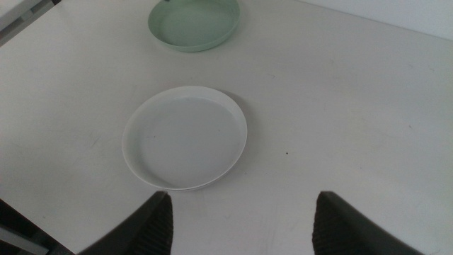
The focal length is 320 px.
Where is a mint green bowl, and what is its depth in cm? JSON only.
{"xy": [191, 24], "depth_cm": 64.3}
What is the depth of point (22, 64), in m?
0.64
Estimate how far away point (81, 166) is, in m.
0.48
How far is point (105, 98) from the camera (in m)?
0.56
